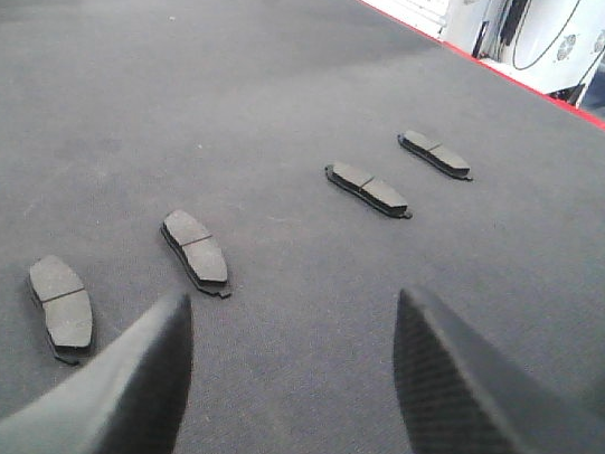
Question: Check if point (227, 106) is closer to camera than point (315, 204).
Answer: Nope.

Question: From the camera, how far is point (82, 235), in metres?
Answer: About 0.501 meters.

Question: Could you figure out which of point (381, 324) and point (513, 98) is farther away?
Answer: Point (513, 98).

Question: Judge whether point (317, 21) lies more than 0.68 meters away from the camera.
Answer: Yep.

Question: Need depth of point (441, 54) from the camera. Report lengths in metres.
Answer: About 1.018 meters.

